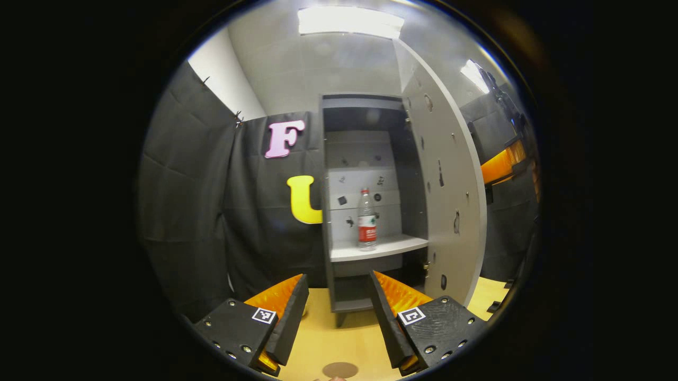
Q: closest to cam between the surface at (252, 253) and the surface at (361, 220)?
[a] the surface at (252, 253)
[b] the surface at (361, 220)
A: [b]
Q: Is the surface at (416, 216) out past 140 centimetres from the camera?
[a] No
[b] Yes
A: [a]
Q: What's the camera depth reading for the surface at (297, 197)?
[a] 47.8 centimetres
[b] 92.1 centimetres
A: [b]
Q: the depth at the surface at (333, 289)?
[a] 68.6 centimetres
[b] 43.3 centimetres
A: [b]
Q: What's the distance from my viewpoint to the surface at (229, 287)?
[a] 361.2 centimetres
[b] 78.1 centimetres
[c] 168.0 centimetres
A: [b]
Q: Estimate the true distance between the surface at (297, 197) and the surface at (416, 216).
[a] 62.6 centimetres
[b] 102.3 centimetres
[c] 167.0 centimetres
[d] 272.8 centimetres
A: [a]
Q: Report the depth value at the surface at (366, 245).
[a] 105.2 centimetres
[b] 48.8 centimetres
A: [b]
